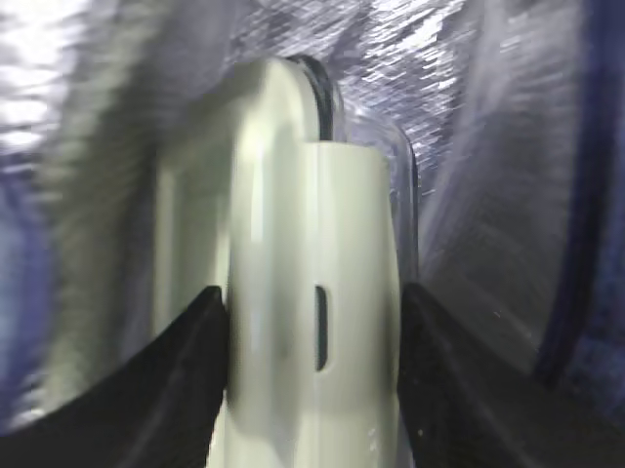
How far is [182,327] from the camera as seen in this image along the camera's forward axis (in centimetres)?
9.4

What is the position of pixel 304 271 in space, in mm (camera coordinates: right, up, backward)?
(-2, -11, -94)

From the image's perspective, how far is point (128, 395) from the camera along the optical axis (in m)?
0.073

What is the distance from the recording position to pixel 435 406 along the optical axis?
8.6 centimetres

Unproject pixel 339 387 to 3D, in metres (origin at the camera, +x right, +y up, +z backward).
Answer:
(0.005, -0.034, -0.095)

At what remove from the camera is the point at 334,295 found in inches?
3.71

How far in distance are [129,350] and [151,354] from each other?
9.9 centimetres

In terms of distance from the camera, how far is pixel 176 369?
80 millimetres

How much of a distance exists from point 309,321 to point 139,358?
0.031m

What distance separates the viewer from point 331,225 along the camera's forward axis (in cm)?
9.4

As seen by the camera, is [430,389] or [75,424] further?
[430,389]

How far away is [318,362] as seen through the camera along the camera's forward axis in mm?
94

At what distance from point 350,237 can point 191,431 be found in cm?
4.5

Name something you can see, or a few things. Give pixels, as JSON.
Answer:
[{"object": "pale green-lidded lunch box", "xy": [294, 195]}]

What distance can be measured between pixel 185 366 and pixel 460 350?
0.048 metres

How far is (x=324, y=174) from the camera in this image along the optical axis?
94 millimetres

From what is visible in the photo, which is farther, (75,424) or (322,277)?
(322,277)
